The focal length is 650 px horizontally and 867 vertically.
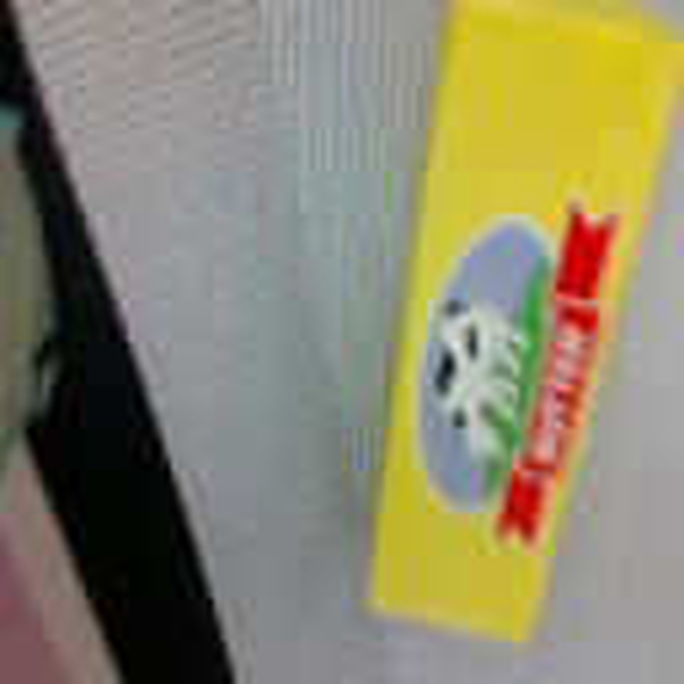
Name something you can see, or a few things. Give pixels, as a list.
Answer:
- yellow printed packet (521, 323)
- woven placemat (243, 350)

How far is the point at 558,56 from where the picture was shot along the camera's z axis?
0.108 metres
